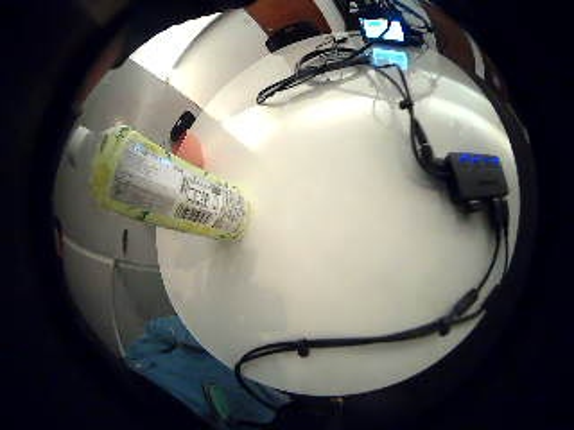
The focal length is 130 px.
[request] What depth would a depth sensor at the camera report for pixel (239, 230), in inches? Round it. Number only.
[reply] 6
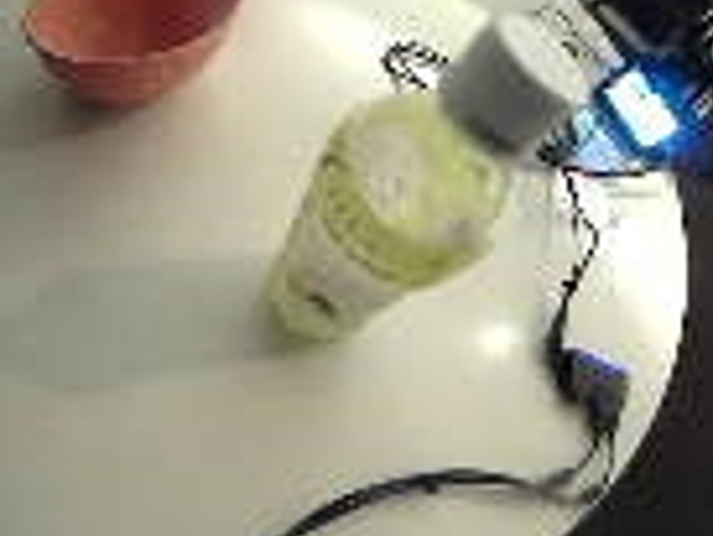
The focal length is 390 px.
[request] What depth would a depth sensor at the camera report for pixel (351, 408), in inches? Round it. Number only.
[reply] 10
